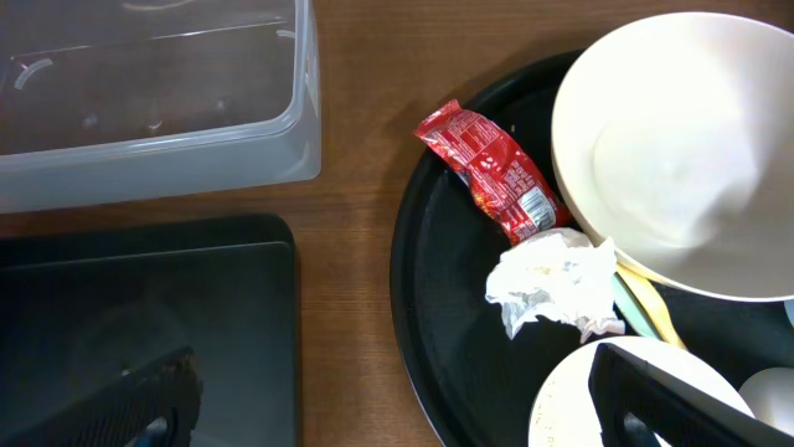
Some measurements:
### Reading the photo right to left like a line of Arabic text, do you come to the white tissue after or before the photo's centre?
Before

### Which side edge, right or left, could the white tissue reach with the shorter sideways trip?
Right

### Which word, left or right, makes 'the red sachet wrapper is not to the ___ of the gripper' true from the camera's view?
Left

